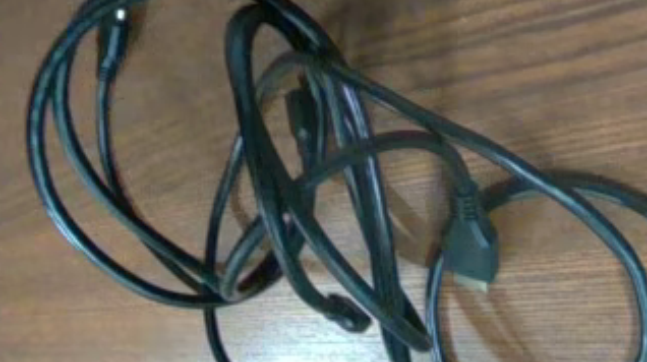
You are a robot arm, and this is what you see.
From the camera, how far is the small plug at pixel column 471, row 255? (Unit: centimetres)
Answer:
approximately 25.7 centimeters
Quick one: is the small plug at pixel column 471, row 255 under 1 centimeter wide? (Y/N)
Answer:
N
